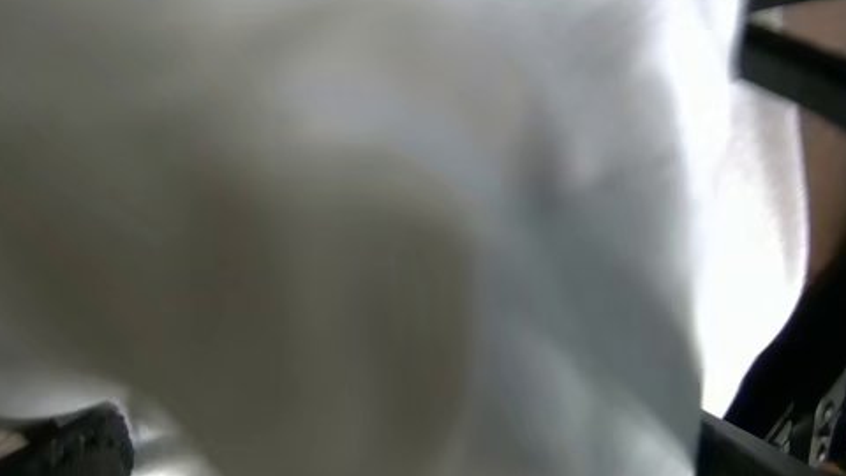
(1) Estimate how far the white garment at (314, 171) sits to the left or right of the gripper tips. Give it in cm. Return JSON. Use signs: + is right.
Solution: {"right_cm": -1.5}
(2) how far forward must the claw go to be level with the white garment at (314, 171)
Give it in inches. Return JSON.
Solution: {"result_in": 1.4}
